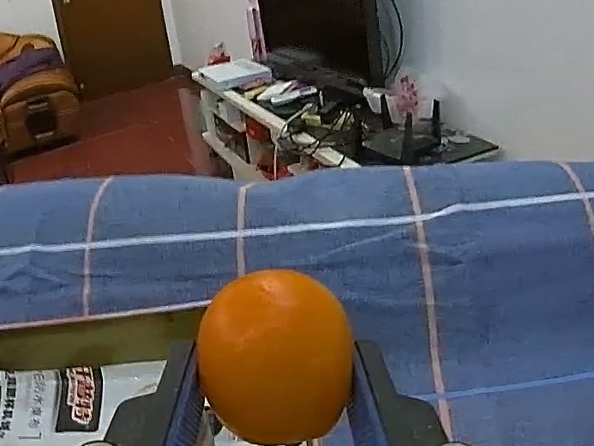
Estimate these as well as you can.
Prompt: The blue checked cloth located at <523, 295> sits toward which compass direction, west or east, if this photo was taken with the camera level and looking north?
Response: east

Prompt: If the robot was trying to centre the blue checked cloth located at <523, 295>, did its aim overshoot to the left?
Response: yes

